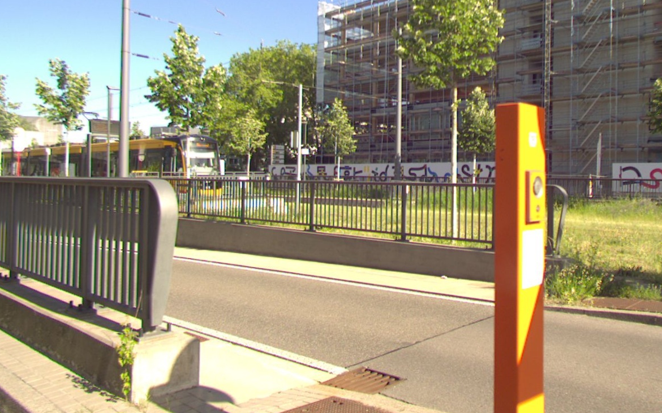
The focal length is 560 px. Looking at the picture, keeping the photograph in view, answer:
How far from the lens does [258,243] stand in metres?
12.4

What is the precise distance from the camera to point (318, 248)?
1104 centimetres

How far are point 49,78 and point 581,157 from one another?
37.2 meters

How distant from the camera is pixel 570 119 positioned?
4432 centimetres

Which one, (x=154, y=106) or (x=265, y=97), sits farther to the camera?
(x=265, y=97)

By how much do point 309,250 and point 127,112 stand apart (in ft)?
43.7

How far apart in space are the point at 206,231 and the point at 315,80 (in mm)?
63382

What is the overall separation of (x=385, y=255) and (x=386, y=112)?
5170 cm

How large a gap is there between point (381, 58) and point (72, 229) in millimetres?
55958

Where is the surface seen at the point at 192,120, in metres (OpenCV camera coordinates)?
(-4.04, -2.52, 17.25)

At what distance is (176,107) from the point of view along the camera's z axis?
56.0 feet

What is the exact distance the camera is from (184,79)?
1735cm

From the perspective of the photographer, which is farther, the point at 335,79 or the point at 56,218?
the point at 335,79

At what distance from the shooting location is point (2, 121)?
3187 centimetres

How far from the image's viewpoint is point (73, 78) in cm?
2534

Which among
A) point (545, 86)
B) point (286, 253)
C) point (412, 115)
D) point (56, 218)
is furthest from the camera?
point (412, 115)

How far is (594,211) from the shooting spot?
72.0ft

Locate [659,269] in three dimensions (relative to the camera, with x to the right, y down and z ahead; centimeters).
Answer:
(532, 101, 866)

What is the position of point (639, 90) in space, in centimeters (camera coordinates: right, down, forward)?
(2253, -824, 3853)

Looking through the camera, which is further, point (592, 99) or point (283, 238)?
point (592, 99)

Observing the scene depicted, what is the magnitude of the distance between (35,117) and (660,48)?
4166 centimetres

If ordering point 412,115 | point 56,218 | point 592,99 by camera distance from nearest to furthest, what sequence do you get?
point 56,218
point 592,99
point 412,115

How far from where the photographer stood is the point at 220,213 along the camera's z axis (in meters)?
16.9
